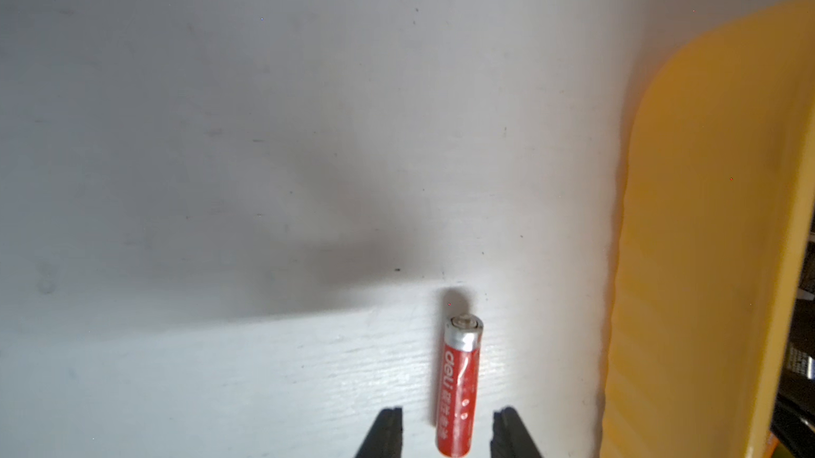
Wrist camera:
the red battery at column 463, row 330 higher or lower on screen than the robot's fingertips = higher
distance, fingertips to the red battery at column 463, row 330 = 1.2 in
